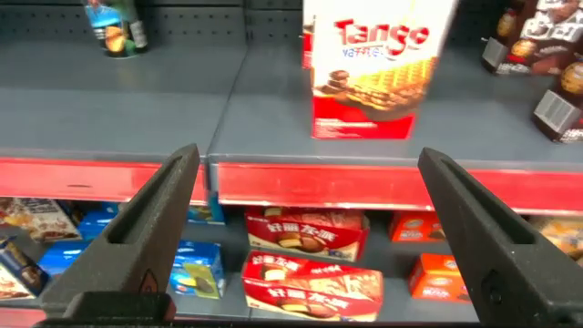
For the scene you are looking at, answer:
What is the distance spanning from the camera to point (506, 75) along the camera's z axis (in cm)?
38.3

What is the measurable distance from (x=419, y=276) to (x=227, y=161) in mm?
430

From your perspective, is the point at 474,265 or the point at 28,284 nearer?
the point at 474,265

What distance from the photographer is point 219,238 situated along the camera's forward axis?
2.106 ft

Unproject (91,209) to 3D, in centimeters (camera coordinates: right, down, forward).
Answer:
(-41.2, 9.8, 62.2)

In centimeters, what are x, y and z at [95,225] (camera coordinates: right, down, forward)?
(-35.6, 11.6, 54.7)

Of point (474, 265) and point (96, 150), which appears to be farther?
point (96, 150)

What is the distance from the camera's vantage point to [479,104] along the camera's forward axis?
336 millimetres

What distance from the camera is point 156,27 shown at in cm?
49.3

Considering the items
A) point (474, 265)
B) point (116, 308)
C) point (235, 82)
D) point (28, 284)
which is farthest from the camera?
point (28, 284)

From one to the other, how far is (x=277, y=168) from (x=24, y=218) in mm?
609

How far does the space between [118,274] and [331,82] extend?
0.224 m

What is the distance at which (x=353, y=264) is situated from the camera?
0.601 meters

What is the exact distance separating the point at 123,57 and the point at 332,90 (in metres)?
0.347

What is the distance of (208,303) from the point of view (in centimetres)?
56.0

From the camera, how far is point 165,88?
0.372 metres

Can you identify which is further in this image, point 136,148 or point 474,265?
point 136,148

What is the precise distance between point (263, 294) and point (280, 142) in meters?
0.329

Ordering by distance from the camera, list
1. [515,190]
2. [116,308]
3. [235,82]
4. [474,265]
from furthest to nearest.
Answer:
[235,82] → [515,190] → [474,265] → [116,308]

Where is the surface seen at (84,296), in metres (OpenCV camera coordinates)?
(-0.043, 0.028, 0.062)

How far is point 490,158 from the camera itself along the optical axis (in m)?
0.267

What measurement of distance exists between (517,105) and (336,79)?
0.229m

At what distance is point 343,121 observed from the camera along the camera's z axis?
11.06 inches
